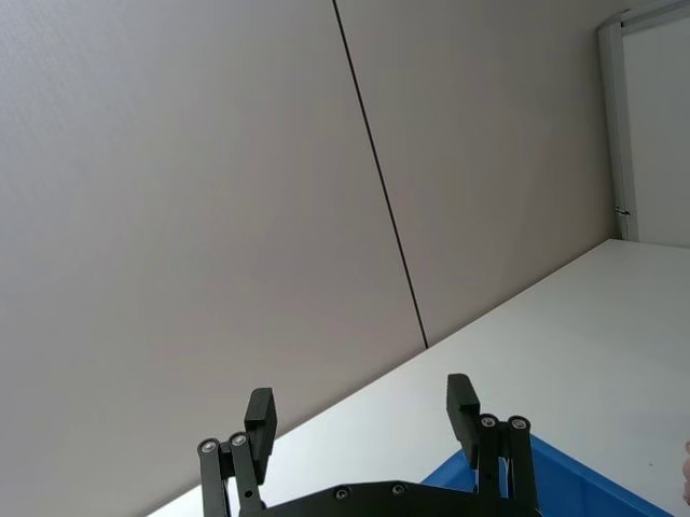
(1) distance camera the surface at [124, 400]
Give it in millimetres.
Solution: roughly 433 millimetres
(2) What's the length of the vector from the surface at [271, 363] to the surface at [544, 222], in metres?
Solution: roughly 0.482 metres
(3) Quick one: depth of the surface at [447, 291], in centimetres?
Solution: roughly 61.3 centimetres
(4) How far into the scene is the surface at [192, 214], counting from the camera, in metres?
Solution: roughly 0.441 metres
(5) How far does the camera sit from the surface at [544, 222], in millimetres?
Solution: roughly 683 millimetres
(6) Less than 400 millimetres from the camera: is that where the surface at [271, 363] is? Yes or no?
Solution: no
